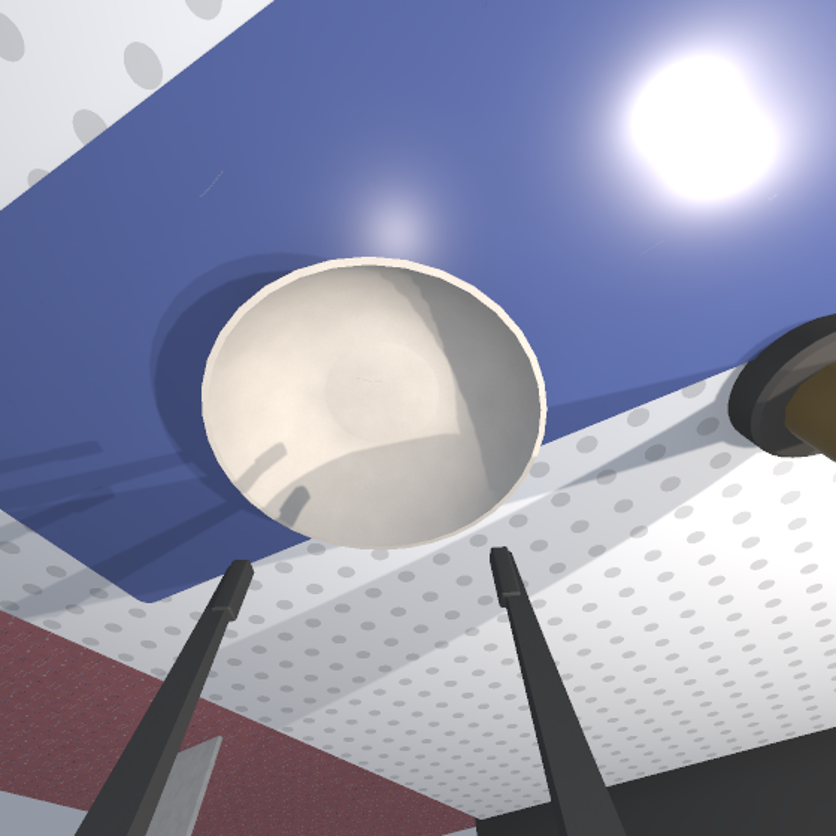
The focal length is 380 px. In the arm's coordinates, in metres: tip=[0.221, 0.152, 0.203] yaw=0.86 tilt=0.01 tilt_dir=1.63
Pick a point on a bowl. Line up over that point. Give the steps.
Bowl: at (373, 403)
Where the gripper would land: (384, 399)
Error right in the image ≈ -0.006 m
Error up in the image ≈ -0.002 m
Image right, in the arm's axes = (cos(yaw), sin(yaw)) = (cos(0.86), sin(0.86)) = (0.652, 0.758)
Image up, in the arm's axes = (-sin(yaw), cos(yaw)) = (-0.758, 0.652)
Move = error right × image right + error up × image up = -0.006 × (0.652, 0.758) + (-0.002) × (-0.758, 0.652) = (-0.002, -0.006) m
New position = tip + move = (0.221, 0.152) + (-0.002, -0.006) = (0.219, 0.146) m
Distance to move = √((-0.002)² + (-0.006)²) = 0.006 m
Lined up already (within 0.02 m)? 0.006 < 0.02, so yes
